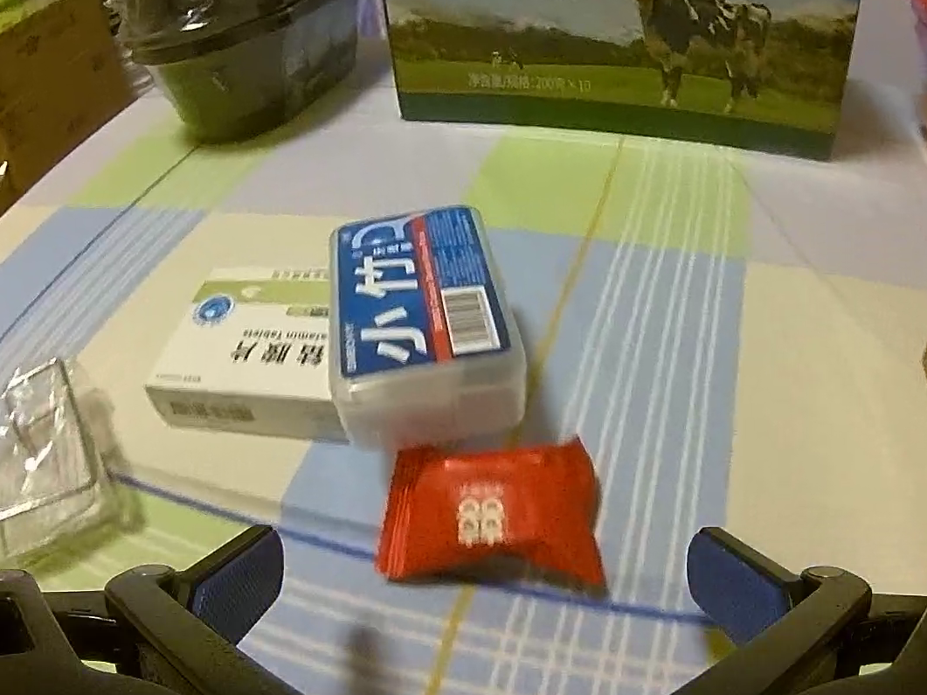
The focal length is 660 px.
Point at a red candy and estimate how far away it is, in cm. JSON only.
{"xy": [455, 511], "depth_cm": 18.7}
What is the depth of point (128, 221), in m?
0.356
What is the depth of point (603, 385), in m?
0.242
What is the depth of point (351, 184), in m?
0.354
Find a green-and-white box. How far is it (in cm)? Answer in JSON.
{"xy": [247, 353], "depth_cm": 23.1}
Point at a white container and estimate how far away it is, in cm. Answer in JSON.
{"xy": [426, 361], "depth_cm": 17.9}
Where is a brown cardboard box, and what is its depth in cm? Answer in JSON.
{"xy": [24, 97], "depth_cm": 81.8}
